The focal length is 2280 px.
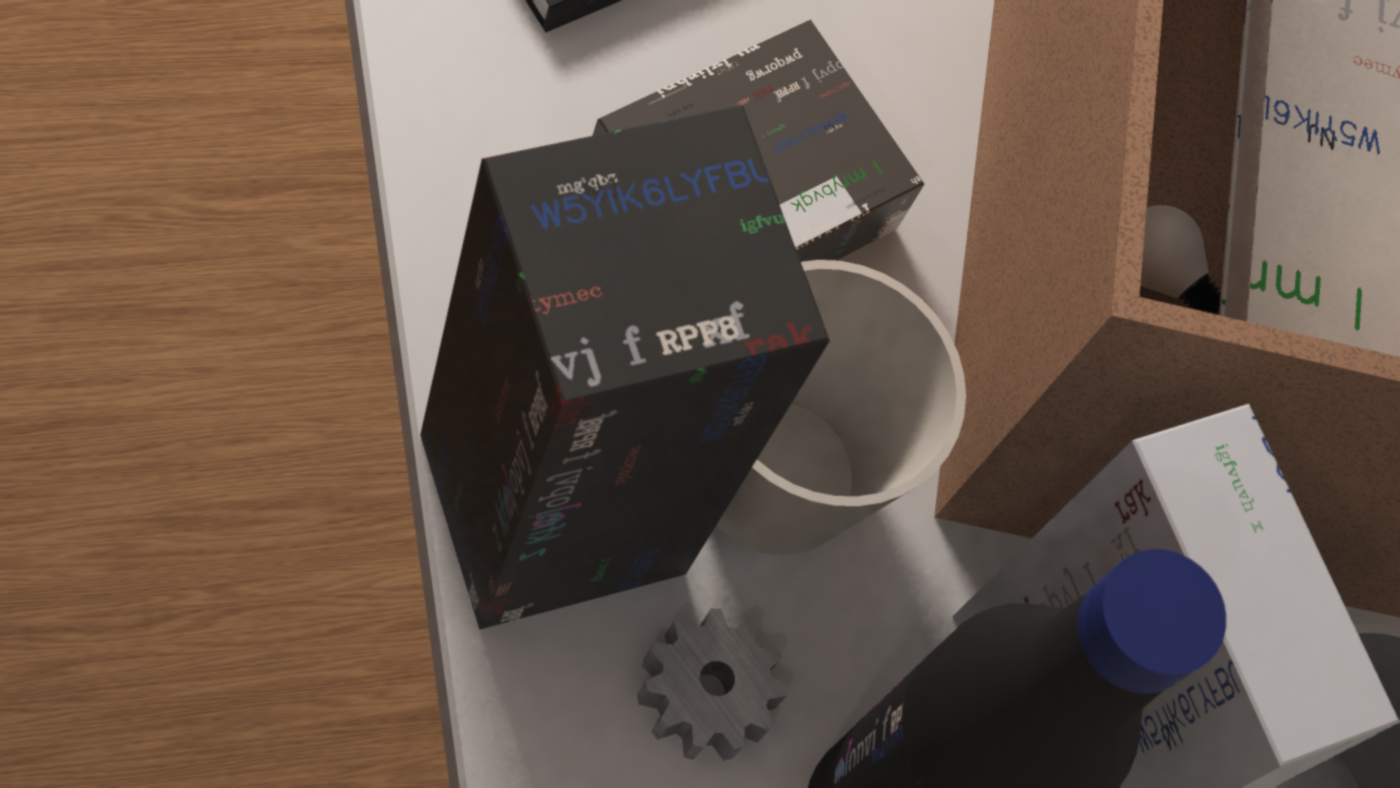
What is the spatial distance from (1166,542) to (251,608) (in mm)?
979

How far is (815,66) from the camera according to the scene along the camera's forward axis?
31.10 inches

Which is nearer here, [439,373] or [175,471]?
[439,373]

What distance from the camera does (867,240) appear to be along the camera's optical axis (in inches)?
31.65

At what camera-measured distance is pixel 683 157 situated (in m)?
0.583

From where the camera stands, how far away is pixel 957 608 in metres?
0.764

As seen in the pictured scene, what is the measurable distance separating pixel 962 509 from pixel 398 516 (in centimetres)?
82.2

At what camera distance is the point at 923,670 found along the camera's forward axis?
61.6 cm

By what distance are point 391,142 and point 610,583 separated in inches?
7.01

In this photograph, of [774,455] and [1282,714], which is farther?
[774,455]

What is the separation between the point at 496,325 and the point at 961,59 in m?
0.308

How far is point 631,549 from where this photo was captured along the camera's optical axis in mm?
697

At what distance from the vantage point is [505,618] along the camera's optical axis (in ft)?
2.381

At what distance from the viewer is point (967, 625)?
60.8 centimetres

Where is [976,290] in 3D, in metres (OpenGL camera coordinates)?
(0.095, 0.036, -0.786)

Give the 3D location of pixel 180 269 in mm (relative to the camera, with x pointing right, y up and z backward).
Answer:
(-358, 86, -1568)

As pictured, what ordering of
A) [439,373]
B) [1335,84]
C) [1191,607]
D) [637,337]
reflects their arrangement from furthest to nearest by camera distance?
[1335,84] → [439,373] → [637,337] → [1191,607]
